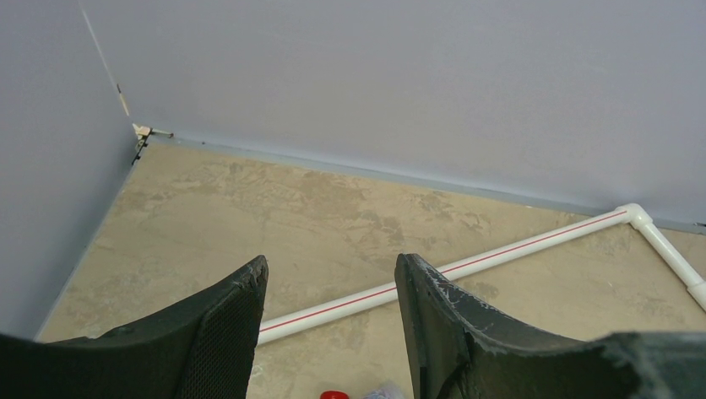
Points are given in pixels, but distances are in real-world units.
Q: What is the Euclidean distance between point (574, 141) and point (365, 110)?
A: Approximately 34.1 cm
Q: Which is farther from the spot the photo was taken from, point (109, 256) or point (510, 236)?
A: Point (510, 236)
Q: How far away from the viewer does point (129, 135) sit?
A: Approximately 61.3 cm
